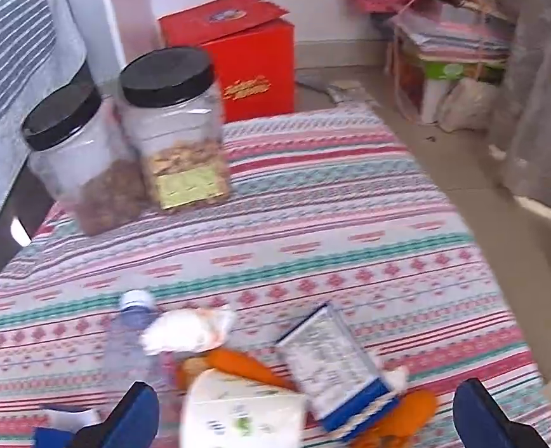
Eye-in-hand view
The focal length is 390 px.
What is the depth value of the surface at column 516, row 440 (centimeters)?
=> ~6.6 cm
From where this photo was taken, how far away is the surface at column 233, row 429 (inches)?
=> ~9.0 in
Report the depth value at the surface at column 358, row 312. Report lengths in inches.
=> ~13.2 in
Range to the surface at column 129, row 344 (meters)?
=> ~0.326 m
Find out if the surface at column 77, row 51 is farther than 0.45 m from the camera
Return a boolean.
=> true
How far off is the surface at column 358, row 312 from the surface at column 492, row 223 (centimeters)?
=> ~55.6 cm
